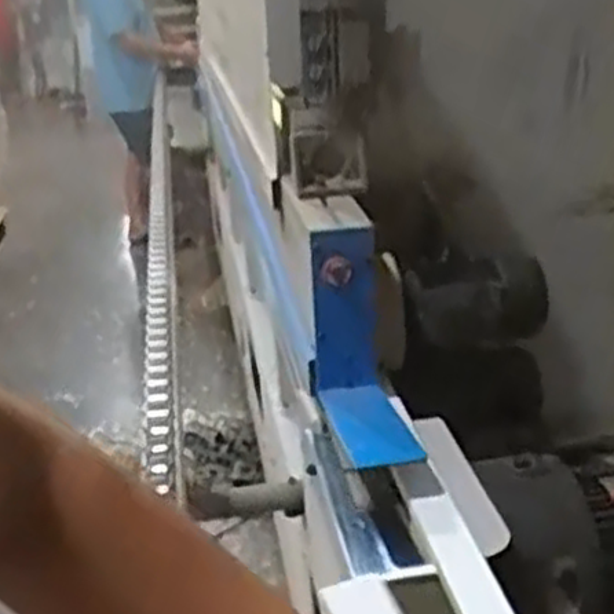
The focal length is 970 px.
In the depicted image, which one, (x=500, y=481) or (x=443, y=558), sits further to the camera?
(x=500, y=481)

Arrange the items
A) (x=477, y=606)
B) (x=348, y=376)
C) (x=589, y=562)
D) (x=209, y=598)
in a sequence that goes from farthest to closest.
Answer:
(x=348, y=376) > (x=589, y=562) > (x=477, y=606) > (x=209, y=598)

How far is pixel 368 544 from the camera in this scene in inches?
40.51

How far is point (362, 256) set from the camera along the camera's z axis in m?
1.136

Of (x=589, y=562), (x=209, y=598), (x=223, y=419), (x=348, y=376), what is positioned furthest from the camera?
(x=223, y=419)

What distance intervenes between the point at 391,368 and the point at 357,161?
27.7 cm

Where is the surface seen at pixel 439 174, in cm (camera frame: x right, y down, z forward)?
(18.5, -18.5, 134.8)

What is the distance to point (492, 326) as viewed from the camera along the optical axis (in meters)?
1.243

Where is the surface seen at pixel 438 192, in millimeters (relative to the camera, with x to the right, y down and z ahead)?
(187, -163, 1372)

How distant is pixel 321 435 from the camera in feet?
3.855

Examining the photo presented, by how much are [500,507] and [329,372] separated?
0.897ft

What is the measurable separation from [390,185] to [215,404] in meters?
1.627

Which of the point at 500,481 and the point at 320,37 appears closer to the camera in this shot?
the point at 500,481

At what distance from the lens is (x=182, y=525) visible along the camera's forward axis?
47.9 cm

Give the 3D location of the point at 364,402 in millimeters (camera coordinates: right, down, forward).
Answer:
(70, 116, 1168)

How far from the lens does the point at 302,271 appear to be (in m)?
1.219

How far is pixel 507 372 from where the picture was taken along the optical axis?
4.049 ft

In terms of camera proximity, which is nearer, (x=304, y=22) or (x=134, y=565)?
(x=134, y=565)

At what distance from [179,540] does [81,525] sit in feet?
0.158

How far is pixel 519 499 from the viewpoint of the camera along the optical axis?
1.057m

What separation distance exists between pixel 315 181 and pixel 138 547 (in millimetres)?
870

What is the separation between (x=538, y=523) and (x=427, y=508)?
16.4 cm

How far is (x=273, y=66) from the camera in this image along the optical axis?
1.368 metres
